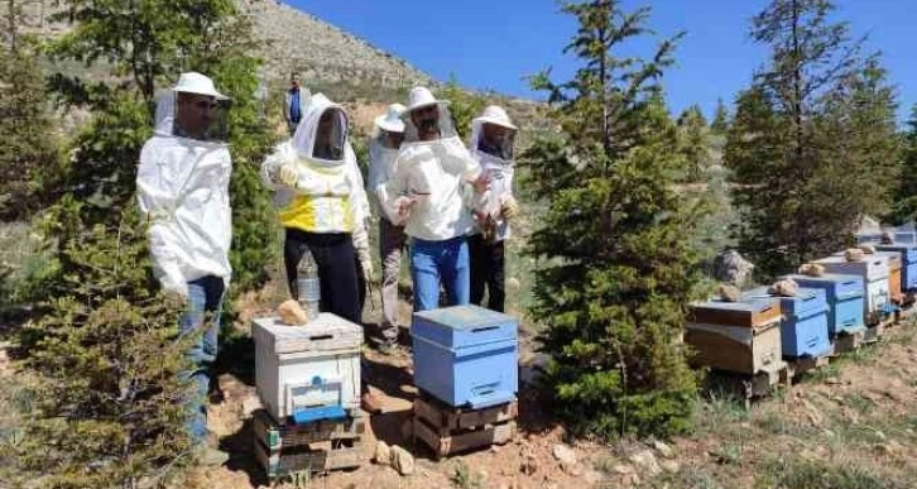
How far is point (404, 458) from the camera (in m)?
4.47
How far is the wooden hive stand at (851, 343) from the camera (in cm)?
745.7
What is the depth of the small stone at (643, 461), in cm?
496.9
